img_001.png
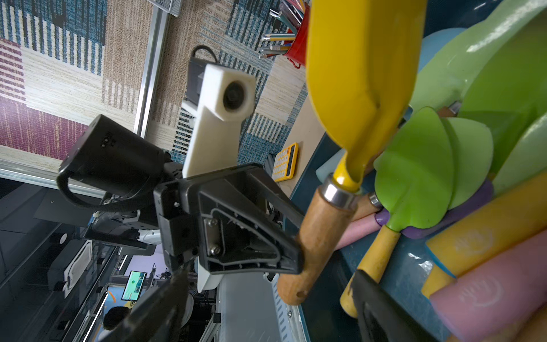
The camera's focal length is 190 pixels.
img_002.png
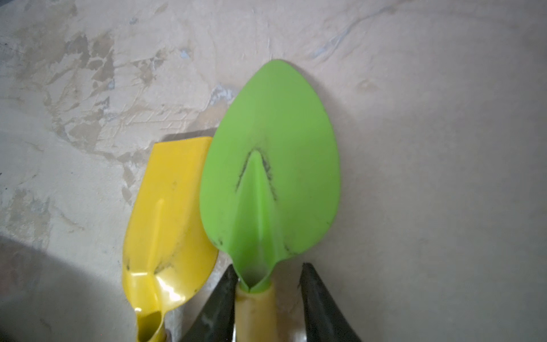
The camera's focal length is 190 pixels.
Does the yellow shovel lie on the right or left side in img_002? Left.
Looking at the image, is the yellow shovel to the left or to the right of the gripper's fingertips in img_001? Right.
